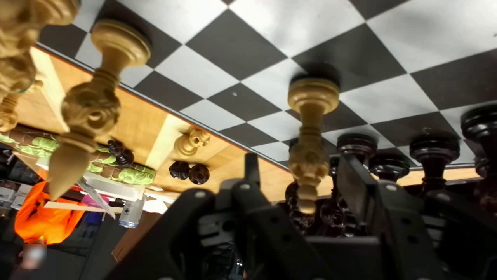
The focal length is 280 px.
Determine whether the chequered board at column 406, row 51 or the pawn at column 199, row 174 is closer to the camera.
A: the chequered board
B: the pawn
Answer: A
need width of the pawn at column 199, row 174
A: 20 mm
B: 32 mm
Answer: B
